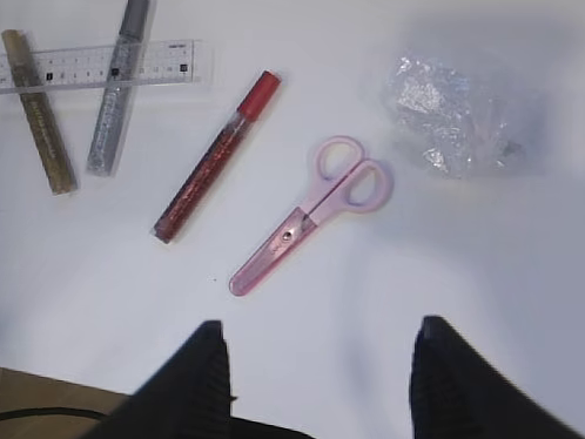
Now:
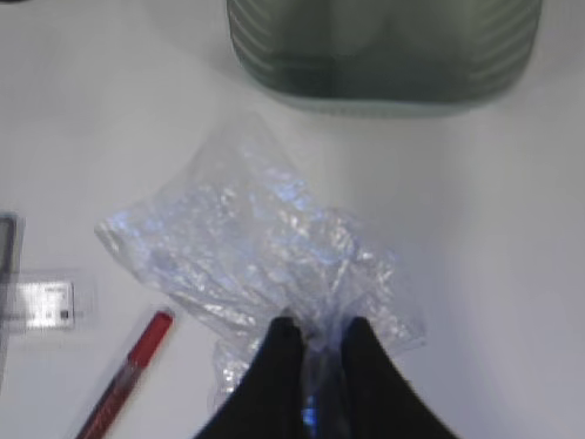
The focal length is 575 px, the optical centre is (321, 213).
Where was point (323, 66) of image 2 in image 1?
out of view
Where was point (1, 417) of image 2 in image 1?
[121, 169]
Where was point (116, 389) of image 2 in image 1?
[226, 138]
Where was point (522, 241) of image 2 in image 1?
out of view
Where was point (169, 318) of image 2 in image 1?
[277, 80]
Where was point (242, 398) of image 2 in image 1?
on the gripper
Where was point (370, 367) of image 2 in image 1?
on the gripper
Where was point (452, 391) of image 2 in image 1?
[564, 153]
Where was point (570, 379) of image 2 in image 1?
out of view
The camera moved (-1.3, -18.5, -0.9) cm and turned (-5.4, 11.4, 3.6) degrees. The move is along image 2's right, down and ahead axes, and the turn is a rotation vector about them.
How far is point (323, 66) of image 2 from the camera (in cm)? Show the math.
Match in image 1: out of view, so can't triangulate
Depth by eye ≈ 36.6 cm
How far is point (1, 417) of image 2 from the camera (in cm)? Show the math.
Match in image 1: (121, 169)
Lens distortion: small
Without the rotation = (121, 169) rotated by (5.4, -11.4, -3.6) degrees = (-27, 125)
Parallax in y = 125 − 417 = -292 px
Pixels from centre = 125 − 213 = -88 px
Depth = (focal length × move down − pixels from centre × move ahead) / parallax = (575 × (-18.5) − (-88) × (-0.9)) / (-292) = (-10637.5 − 79.2) / (-292) = -10716.7 / (-292) = 36.7 cm
